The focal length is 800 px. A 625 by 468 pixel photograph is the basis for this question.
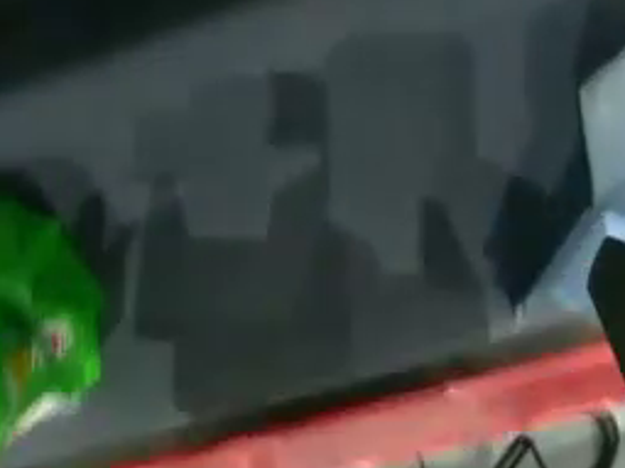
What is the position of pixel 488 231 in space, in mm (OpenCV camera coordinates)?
(54, 0, 257)

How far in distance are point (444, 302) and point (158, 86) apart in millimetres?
121

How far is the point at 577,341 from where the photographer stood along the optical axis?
0.819 feet

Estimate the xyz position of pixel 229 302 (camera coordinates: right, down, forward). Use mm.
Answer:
(-27, 22, 257)

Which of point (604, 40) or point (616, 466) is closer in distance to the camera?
point (604, 40)

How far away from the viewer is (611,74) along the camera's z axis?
9.28 inches

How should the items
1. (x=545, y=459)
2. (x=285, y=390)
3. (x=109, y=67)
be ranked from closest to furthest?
(x=285, y=390), (x=109, y=67), (x=545, y=459)

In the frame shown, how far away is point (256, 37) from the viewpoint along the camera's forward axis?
0.915 ft

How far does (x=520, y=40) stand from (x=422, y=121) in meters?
0.041

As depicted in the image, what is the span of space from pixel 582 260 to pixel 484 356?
0.040 m

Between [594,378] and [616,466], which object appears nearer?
[594,378]

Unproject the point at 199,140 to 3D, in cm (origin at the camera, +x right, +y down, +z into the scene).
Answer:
(-3.8, -3.1, 27.2)

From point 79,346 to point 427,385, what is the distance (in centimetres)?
10.9

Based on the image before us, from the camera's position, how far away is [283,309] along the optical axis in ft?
0.836

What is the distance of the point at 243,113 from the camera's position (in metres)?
0.272

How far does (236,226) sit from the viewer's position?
263mm

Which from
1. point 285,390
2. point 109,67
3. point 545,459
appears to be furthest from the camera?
point 545,459

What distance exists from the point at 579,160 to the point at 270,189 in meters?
0.097

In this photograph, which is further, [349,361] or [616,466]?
[616,466]

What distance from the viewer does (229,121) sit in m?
0.272

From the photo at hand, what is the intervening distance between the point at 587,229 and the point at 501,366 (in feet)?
0.157

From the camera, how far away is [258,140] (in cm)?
27.0

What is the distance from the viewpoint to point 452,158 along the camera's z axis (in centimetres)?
26.4
